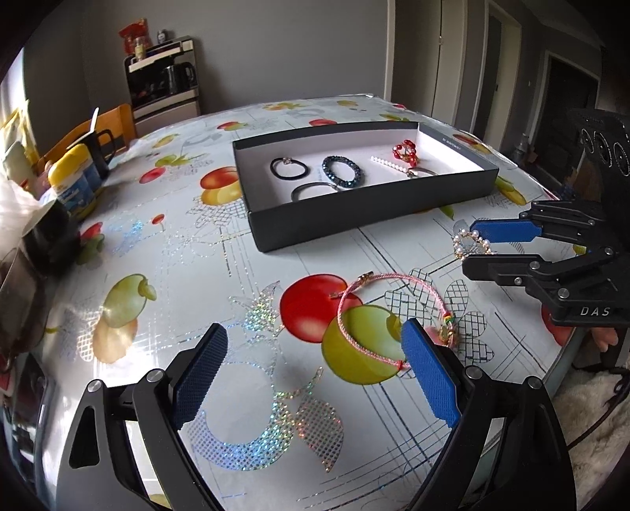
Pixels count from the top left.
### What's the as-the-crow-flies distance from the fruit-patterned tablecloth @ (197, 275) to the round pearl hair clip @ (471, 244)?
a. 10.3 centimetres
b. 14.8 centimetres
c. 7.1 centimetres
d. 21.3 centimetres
d

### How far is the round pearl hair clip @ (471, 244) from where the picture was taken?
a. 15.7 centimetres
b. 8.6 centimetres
a

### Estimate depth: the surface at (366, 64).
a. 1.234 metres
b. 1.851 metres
a

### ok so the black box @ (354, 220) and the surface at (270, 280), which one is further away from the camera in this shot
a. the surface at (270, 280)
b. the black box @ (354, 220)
b

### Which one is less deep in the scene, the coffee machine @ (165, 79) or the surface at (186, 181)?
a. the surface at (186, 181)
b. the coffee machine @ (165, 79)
a

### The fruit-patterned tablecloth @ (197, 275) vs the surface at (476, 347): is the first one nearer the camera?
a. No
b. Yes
a

